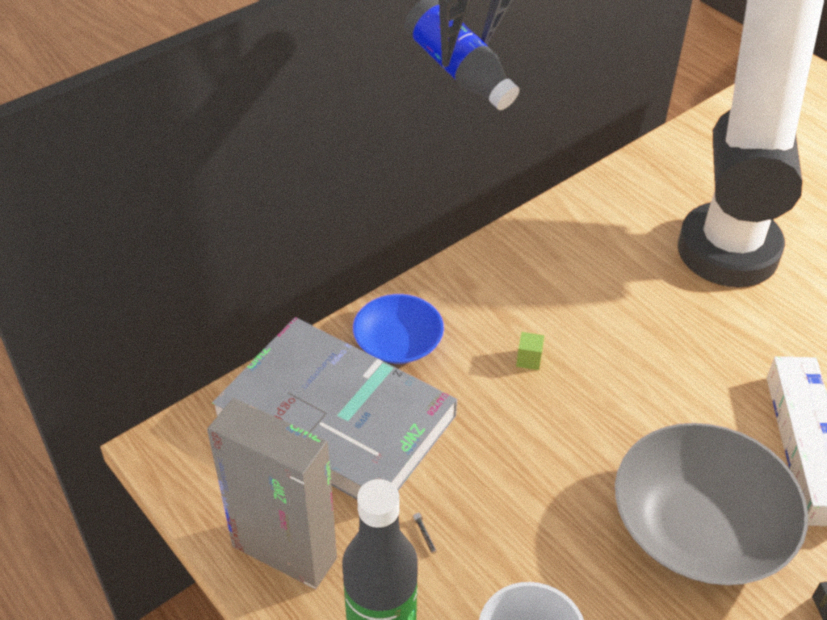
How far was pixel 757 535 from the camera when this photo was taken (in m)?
1.032

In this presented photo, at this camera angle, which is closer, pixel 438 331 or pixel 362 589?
pixel 362 589

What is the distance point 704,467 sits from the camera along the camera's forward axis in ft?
3.539

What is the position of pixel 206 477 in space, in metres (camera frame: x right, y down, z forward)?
(-0.204, 0.165, 1.079)

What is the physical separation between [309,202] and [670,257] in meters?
0.461

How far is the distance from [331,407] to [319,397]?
0.70 inches

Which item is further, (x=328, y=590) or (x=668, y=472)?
(x=668, y=472)

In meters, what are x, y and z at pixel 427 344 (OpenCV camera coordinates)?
(0.015, 0.037, 1.191)

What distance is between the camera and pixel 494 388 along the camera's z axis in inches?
45.63

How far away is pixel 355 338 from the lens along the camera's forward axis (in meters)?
1.175

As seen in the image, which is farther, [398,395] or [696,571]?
[398,395]

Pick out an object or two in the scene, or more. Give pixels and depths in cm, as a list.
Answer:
- bolt (424, 532): 103.1 cm

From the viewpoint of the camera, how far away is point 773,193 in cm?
116.5

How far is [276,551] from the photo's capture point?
3.228 ft

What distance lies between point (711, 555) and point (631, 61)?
937 mm

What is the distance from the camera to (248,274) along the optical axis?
142.0 cm

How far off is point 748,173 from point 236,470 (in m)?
0.619

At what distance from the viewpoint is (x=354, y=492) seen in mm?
1060
